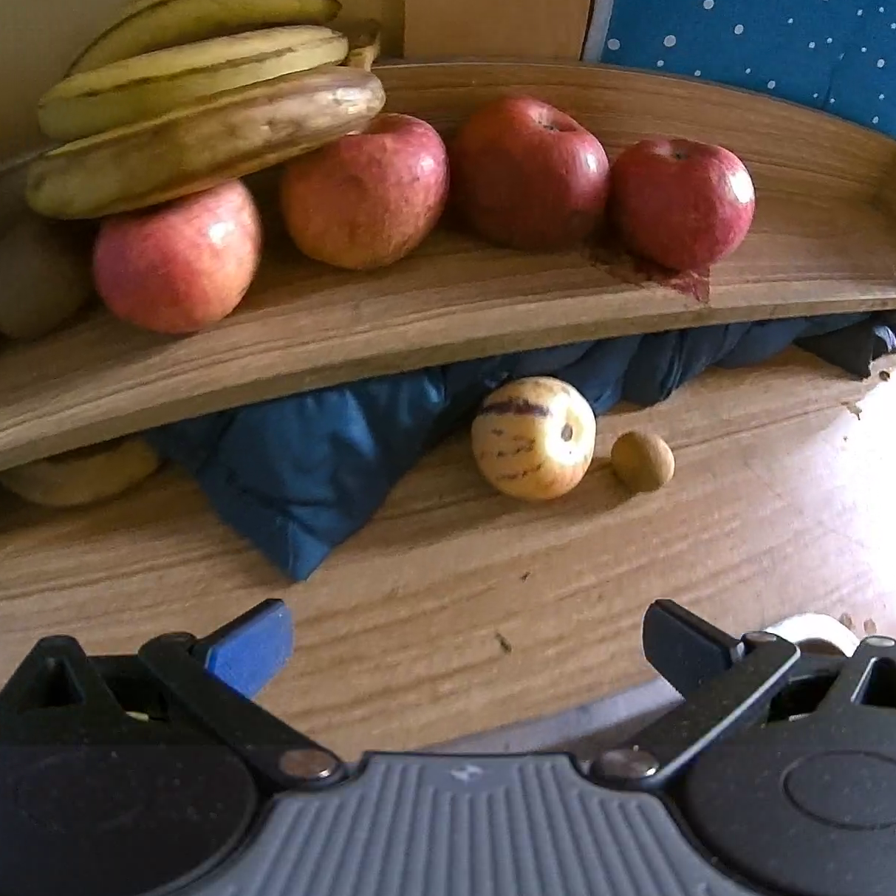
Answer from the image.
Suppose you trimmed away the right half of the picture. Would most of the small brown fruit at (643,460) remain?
no
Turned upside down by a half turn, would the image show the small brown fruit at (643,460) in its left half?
yes
